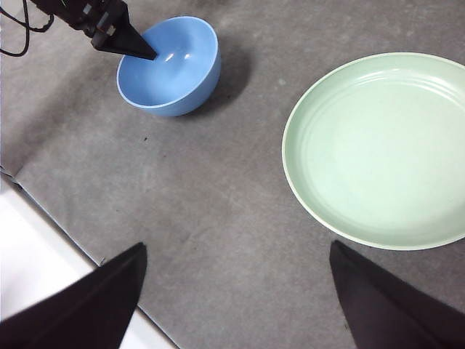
Along the tool axis, the white strip at pixel (36,254) sits beyond the tool tip by 24.5 cm.
To line the gripper up with the white strip at pixel (36,254), it should move 25.4 cm to the left and 17.3 cm down.
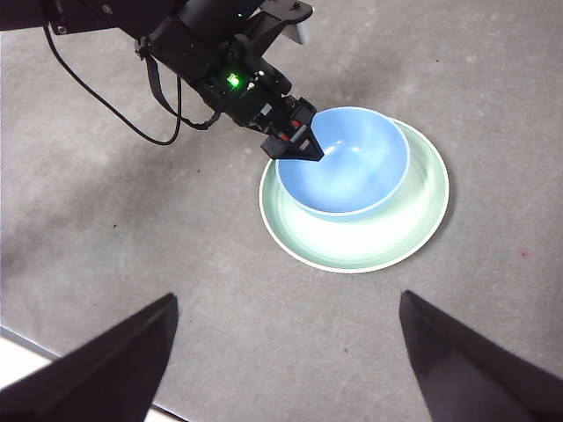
Along the tool axis, the bowl at pixel (347,163) sits beyond the tool tip by 35.4 cm.
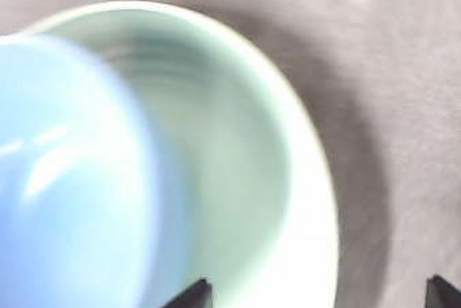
Along the tool axis, the plate at pixel (265,221) sits beyond the tool tip by 10.1 cm.
